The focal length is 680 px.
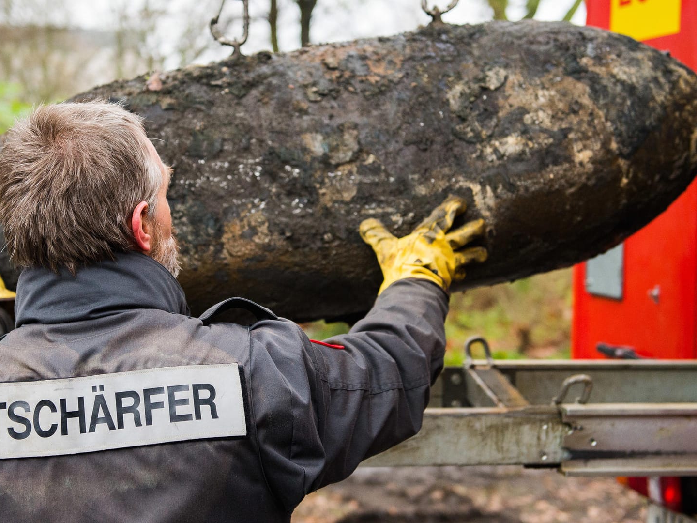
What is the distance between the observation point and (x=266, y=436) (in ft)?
3.68

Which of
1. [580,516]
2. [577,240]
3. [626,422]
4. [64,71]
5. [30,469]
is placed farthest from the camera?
[64,71]

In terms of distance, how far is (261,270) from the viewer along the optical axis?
6.53 ft

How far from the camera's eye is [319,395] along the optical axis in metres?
1.23

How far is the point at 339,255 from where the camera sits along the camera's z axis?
6.54 ft

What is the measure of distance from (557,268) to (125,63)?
23.5 feet

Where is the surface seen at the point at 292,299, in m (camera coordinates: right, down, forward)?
(-0.17, 0.12, 2.11)

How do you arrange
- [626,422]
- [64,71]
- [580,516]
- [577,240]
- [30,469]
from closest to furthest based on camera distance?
[30,469] < [626,422] < [577,240] < [580,516] < [64,71]

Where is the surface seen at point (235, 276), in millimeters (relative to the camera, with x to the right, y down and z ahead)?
(-333, 44, 1990)

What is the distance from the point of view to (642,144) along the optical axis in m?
2.08

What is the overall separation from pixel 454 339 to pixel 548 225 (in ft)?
18.6

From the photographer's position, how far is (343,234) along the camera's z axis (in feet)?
6.46

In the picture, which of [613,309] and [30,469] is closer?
[30,469]

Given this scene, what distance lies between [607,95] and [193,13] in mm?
6155

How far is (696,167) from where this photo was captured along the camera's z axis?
2.23m

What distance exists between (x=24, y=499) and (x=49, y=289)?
0.35 meters

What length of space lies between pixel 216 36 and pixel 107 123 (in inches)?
35.2

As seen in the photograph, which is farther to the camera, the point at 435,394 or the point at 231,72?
the point at 435,394

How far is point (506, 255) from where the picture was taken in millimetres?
2140

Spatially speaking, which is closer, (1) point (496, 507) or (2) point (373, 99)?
(2) point (373, 99)

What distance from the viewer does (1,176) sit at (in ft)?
4.07

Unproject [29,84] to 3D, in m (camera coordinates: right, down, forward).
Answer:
(-4.26, -2.37, 8.83)

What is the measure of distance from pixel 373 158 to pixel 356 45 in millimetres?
414
